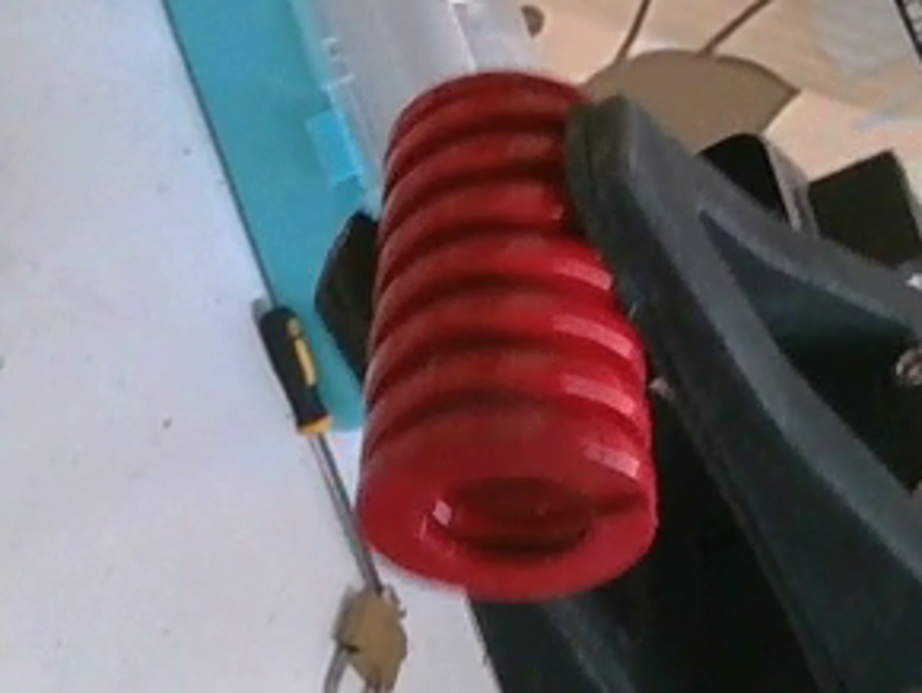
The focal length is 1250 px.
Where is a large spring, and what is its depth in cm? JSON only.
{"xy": [510, 427], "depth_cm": 10.8}
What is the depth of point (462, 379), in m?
0.11
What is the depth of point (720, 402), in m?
0.12
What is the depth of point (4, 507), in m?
0.41
